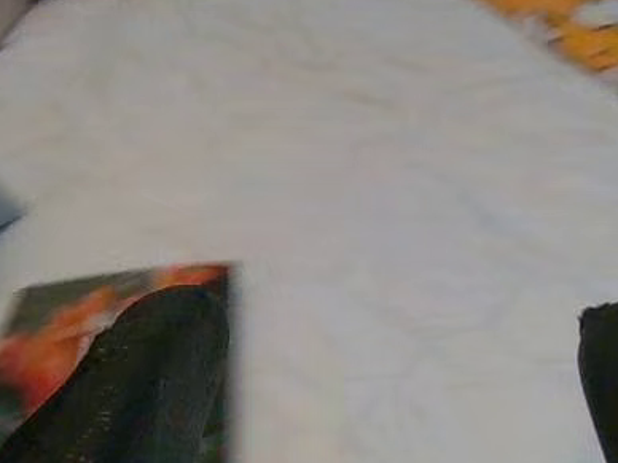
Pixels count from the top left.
- Give the depth of the surface at 586,384 relative to the camera.
- The distance between the lens and the surface at 586,384 is 9.6 centimetres.
- Report the depth value at the surface at 524,15.
- The distance between the camera and the surface at 524,15 comes out to 90.2 centimetres.
- Quick one: the surface at 10,365 or the surface at 24,159, which is farther out from the camera?
- Comparing the surface at 24,159 with the surface at 10,365, the object at greater depth is the surface at 24,159.
- How far apart are the surface at 524,15 and the surface at 24,159 in real space, point to point?
- The distance of the surface at 524,15 from the surface at 24,159 is about 67.5 centimetres.
- Range to the surface at 234,123?
- Looking through the camera, the surface at 234,123 is about 65.3 centimetres away.
- Can you see whether the surface at 324,264 or the surface at 209,151 is farther from the camera?
- Between the surface at 324,264 and the surface at 209,151, the one lying at greater depth is the surface at 209,151.
